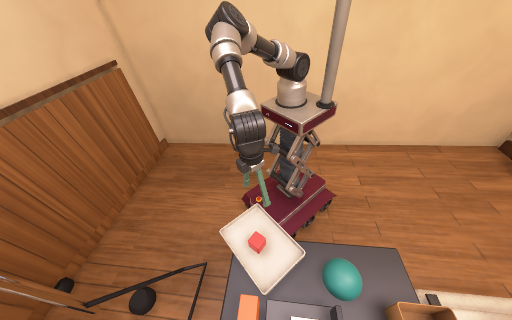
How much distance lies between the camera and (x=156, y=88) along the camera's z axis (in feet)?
6.816

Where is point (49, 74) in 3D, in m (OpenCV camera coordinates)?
(-1.409, -0.583, 1.265)

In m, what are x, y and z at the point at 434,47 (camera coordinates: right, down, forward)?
(1.492, -0.941, 1.551)

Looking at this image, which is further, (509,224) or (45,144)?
(509,224)

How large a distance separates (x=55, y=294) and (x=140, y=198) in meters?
1.260

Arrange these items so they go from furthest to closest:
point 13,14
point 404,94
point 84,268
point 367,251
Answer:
1. point 404,94
2. point 84,268
3. point 13,14
4. point 367,251

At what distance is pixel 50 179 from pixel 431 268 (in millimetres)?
2660

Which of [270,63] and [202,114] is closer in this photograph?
[270,63]

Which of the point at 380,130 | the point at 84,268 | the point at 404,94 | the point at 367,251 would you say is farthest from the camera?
the point at 380,130

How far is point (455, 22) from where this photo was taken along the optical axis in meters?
1.431

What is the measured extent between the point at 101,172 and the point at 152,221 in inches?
23.79

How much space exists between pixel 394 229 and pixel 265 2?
6.855 feet

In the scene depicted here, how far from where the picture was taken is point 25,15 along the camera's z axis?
1.142 metres

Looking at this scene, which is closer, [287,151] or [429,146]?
[287,151]

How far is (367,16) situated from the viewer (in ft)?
4.803

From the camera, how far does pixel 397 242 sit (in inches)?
55.93

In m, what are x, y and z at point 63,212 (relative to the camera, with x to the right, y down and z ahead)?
(-1.371, 0.374, 1.321)

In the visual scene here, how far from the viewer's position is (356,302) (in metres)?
0.566

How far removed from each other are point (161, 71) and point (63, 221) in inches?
60.88

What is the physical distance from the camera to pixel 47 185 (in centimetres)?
122.7

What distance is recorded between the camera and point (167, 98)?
2.147m

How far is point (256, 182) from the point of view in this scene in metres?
1.965

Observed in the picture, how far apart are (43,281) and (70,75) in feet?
4.727
